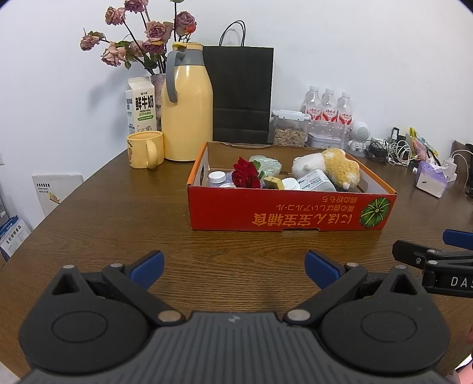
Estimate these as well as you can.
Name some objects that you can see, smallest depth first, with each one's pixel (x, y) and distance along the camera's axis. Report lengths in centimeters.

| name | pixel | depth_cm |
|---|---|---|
| red cardboard box | [369, 206] | 29.1 |
| red rose | [245, 174] | 30.8 |
| plush toy | [343, 172] | 36.0 |
| yellow mug | [145, 149] | 48.0 |
| yellow thermos jug | [187, 101] | 48.1 |
| milk carton | [139, 92] | 53.2 |
| black paper bag | [241, 77] | 57.8 |
| clear food container | [291, 127] | 62.6 |
| white plastic bottle | [344, 108] | 67.5 |
| white plastic bottle | [311, 105] | 67.5 |
| white plastic bottle | [329, 110] | 67.7 |
| clear water bottle | [328, 118] | 67.9 |
| clear water bottle | [343, 125] | 68.6 |

